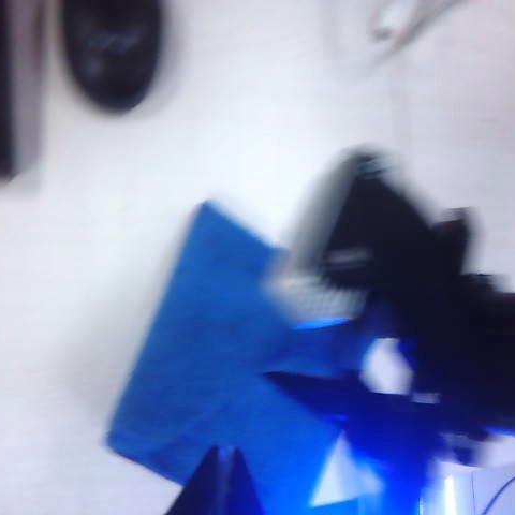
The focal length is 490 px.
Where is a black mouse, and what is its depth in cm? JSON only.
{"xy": [114, 37], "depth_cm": 28.3}
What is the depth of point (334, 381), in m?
0.219
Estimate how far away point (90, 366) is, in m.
0.281
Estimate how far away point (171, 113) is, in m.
0.325
